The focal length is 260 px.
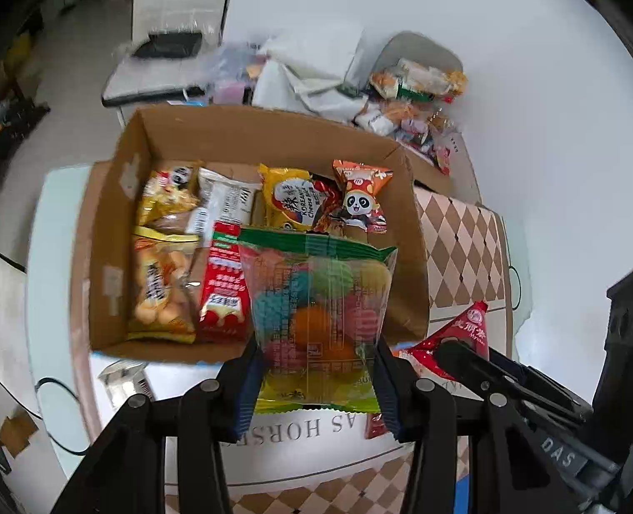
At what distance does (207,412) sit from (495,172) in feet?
3.27

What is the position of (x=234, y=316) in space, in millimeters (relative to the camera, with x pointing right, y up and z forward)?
(-88, -64, 259)

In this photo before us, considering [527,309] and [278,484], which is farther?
[527,309]

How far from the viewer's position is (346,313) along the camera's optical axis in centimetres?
10.5

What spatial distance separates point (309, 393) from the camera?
0.341ft

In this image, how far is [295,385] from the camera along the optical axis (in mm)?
104

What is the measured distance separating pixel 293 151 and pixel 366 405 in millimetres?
282

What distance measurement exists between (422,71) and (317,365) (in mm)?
955

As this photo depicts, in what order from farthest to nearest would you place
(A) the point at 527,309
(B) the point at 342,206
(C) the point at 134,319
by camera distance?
1. (A) the point at 527,309
2. (B) the point at 342,206
3. (C) the point at 134,319

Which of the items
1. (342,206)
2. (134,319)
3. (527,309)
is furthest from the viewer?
(527,309)

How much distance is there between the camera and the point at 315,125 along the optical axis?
257mm

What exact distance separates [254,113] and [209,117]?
4.8cm

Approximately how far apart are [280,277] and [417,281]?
19.8 centimetres

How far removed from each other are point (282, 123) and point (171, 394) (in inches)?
13.11

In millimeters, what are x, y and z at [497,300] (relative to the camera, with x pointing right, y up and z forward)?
(411, -92, 468)

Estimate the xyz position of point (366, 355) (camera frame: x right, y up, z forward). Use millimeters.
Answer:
(22, -43, 105)

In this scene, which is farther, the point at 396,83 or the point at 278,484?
the point at 396,83

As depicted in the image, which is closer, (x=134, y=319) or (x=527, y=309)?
(x=134, y=319)

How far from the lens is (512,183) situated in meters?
0.65

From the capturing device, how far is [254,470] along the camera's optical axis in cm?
23.9

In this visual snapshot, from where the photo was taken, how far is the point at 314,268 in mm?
106

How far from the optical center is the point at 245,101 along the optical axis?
0.64 m

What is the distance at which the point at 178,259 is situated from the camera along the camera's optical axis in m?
0.24
